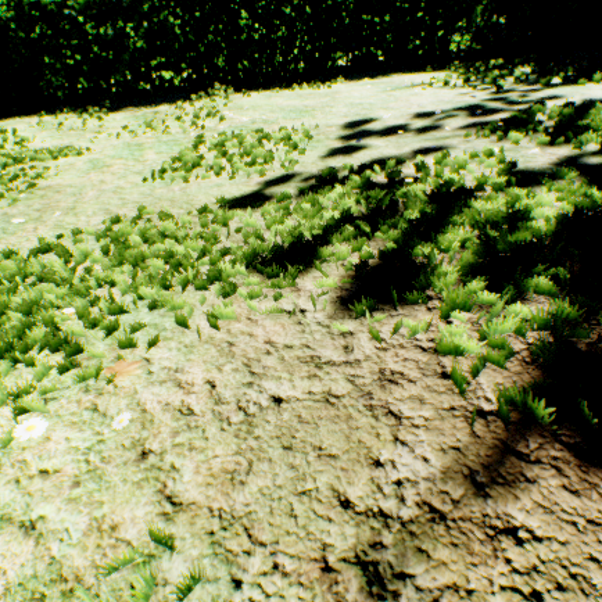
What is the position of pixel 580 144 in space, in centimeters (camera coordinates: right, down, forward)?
(202, -113, 320)

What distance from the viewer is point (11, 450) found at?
1.52 metres

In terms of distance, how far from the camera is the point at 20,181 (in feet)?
15.6

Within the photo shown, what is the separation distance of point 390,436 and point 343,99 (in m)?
6.08

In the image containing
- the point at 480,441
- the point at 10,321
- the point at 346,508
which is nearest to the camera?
the point at 346,508

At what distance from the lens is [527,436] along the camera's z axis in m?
1.35

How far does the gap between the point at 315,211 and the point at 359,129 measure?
2.32m

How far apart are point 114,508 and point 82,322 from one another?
3.87ft

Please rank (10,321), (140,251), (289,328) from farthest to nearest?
(140,251)
(10,321)
(289,328)

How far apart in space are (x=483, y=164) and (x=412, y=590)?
2.99m

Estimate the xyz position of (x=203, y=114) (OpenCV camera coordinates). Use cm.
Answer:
(-154, -294, 689)

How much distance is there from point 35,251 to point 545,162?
11.7 feet

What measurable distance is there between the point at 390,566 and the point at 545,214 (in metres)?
2.03

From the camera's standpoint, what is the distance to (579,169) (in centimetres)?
290

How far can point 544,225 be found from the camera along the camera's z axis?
2.24 metres

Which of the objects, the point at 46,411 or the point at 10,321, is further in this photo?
the point at 10,321

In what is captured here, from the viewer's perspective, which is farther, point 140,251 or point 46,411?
point 140,251

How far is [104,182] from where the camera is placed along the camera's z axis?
4443 millimetres

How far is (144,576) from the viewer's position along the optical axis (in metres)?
1.00

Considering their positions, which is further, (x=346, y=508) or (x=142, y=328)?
(x=142, y=328)

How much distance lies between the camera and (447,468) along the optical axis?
128 cm

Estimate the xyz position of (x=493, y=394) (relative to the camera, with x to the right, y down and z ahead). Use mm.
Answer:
(641, 311, 1499)

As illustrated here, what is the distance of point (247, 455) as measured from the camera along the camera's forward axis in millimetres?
1380
